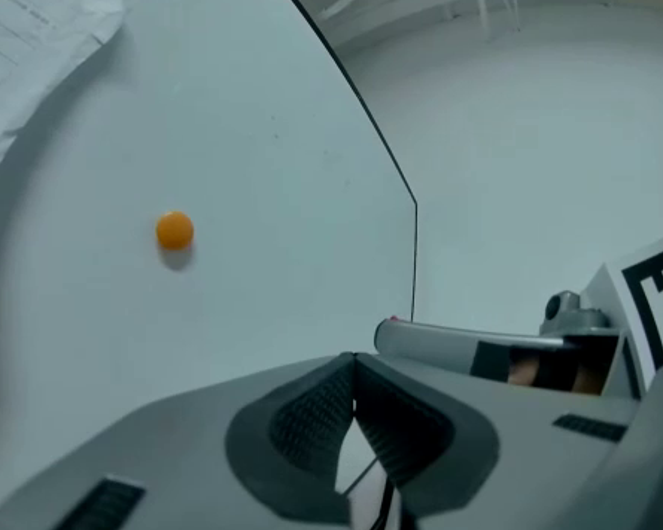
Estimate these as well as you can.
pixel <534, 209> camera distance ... 64.2 cm.
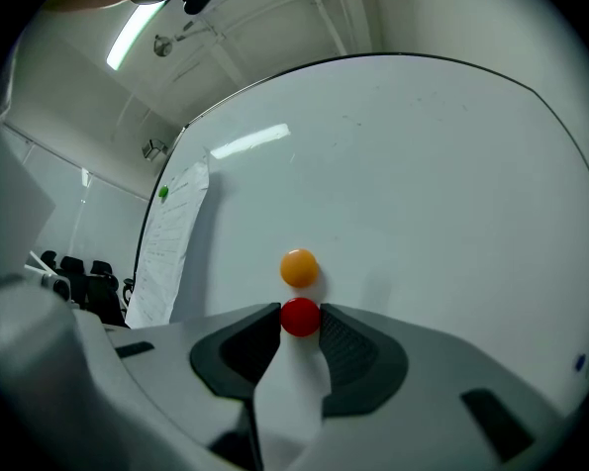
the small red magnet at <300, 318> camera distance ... 10.4 cm.
